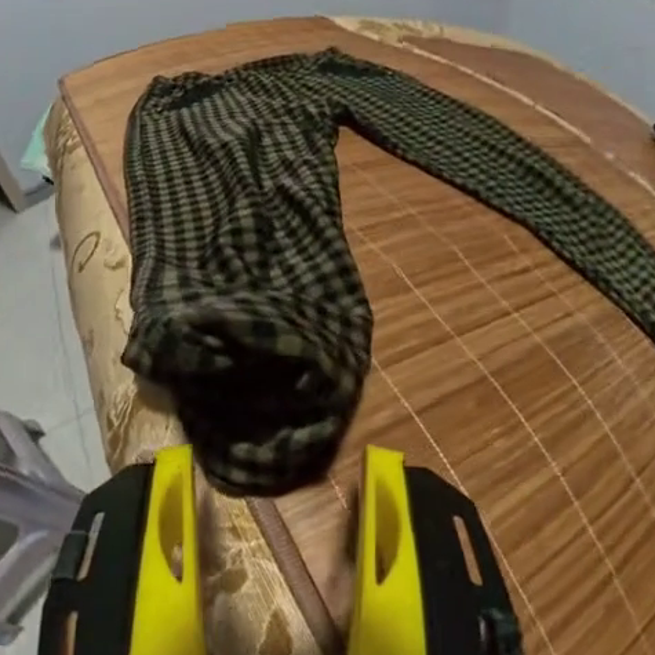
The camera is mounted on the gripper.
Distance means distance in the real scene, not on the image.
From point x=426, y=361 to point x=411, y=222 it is 19 centimetres.
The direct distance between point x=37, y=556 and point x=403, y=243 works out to 91 centimetres.
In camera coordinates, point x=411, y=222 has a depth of 44 centimetres.
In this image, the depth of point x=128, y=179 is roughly 46 centimetres.
